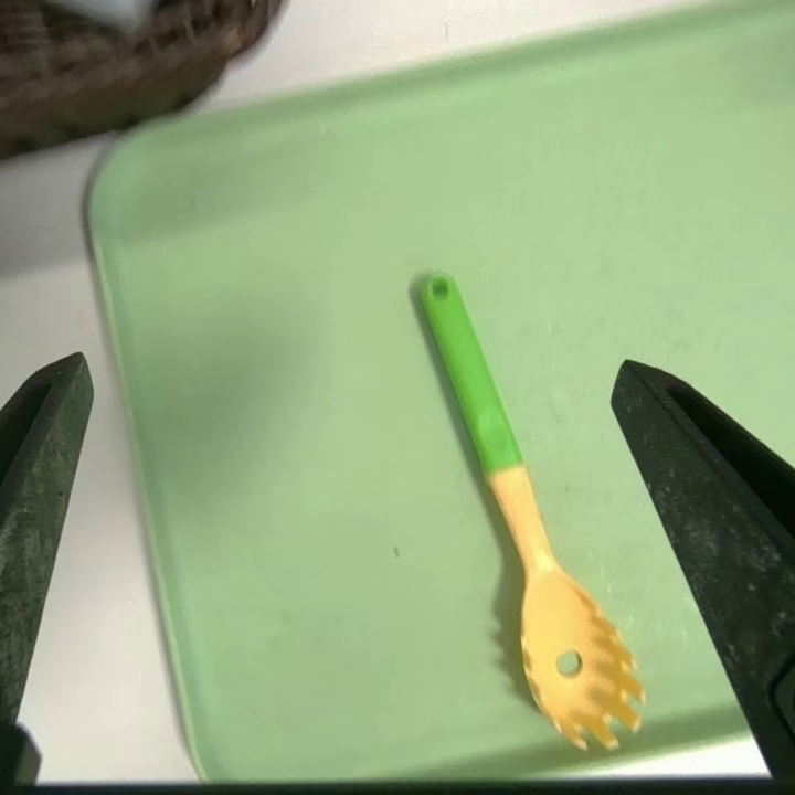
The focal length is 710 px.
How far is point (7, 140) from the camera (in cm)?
24.4
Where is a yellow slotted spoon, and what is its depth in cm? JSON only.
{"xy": [578, 660], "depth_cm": 25.6}
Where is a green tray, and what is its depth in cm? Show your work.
Pixel: (695, 186)
Edges: (535, 44), (666, 751)
Size in pixels = √((666 - 535)² + (751 - 44)²) = 719 px
Physical size ≈ 27.2 cm
Distance from the camera = focal length · physical size / size in pixels = 710 · 27.2 / 719 = 26.9 cm
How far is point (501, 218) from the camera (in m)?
0.28
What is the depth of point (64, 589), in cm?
27.3
